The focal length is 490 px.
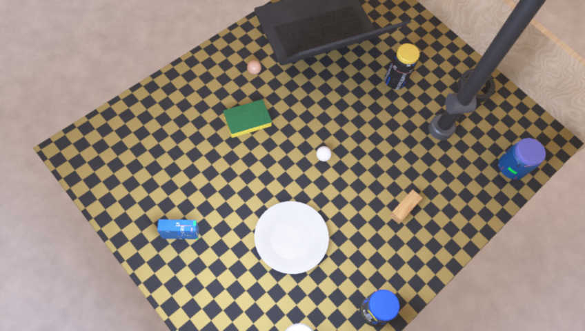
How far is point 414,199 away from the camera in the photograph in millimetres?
1248

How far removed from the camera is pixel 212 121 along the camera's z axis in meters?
1.325

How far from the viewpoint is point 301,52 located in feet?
3.994

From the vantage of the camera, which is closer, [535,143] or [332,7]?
[535,143]

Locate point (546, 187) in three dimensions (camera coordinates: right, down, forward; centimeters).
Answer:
(109.9, 9.4, 210.4)

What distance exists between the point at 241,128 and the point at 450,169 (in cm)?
57.9

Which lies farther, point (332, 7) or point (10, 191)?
point (10, 191)

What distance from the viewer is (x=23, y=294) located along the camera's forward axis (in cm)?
175.3

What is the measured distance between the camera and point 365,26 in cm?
148.6

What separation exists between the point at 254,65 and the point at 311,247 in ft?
1.741

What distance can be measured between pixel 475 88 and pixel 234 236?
26.74 inches

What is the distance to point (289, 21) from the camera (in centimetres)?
147.0

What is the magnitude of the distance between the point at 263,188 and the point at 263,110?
8.58 inches

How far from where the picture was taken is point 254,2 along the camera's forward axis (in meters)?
2.385

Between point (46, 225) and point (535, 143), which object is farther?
point (46, 225)

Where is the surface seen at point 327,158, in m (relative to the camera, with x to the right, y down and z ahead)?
(0.092, -0.017, 1.279)

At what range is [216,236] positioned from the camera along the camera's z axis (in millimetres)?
1196
